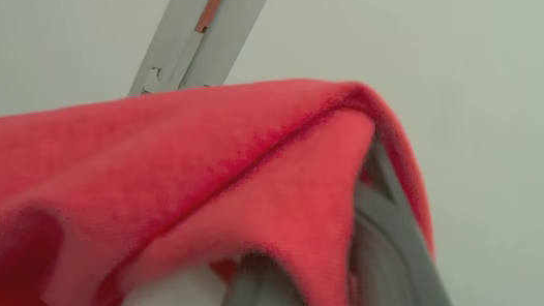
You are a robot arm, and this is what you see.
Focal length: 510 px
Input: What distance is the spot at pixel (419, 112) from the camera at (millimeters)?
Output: 622
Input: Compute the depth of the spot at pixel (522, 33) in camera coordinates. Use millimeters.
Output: 599
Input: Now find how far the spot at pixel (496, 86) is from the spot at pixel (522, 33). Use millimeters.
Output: 76
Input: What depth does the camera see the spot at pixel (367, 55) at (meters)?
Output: 0.557
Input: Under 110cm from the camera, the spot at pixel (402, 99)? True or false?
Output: True.
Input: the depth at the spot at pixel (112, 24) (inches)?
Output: 18.3
